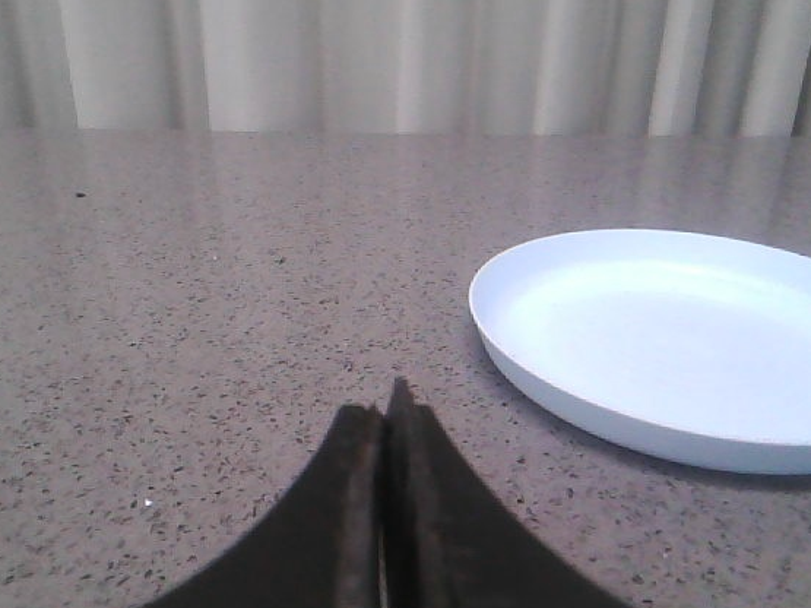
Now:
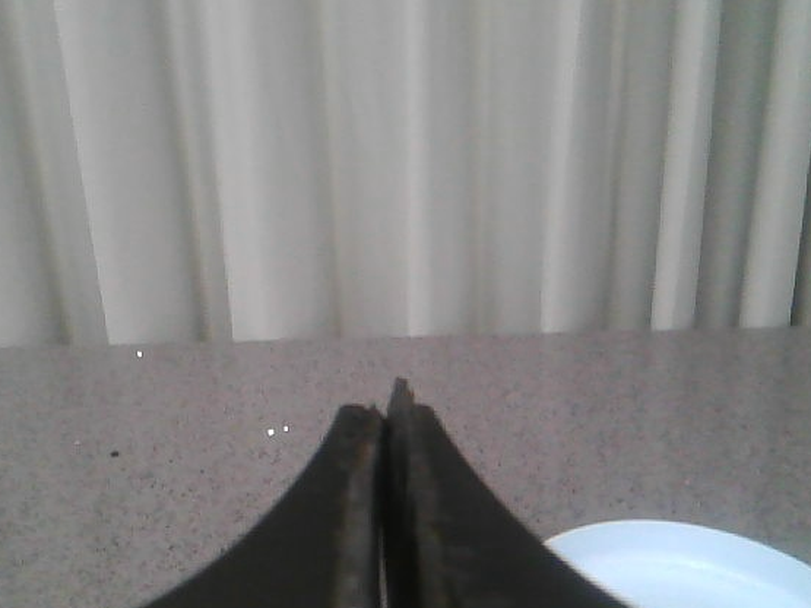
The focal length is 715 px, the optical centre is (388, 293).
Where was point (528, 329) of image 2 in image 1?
[520, 129]
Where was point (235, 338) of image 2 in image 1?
[213, 127]
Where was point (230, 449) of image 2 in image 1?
[203, 195]
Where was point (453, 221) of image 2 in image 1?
[450, 2]
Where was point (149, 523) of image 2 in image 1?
[114, 237]
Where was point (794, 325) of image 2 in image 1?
[796, 135]
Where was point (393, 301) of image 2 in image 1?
[382, 94]
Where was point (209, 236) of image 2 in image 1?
[186, 9]
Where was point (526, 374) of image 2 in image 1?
[518, 158]
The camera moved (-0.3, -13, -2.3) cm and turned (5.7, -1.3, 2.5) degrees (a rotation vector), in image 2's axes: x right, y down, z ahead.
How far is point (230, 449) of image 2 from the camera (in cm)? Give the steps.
Match in image 1: (203, 195)
Lens distortion: small
Without the rotation = (203, 195) rotated by (-5.7, 1.3, -2.5) degrees = (219, 275)
Disparity in y = 275 - 449 = -174 px
Pixels from centre = 275 - 293 = -18 px
Depth = (focal length * move down - pixels from centre * move ahead) / disparity = (715 * (-13) - (-18) * (-2.3)) / (-174) = (-9295 - 41.4) / (-174) = -9336.4 / (-174) = 53.7 cm
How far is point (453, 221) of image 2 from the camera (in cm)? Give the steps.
Match in image 1: (450, 2)
Lens distortion: small
Without the rotation = (450, 2) rotated by (-5.7, 1.3, -2.5) degrees = (453, 79)
Disparity in y = 79 - 221 = -142 px
Pixels from centre = 79 - 293 = -214 px
Depth = (focal length * move down - pixels from centre * move ahead) / disparity = (715 * (-13) - (-214) * (-2.3)) / (-142) = (-9295 - 492.2) / (-142) = -9787.2 / (-142) = 68.9 cm
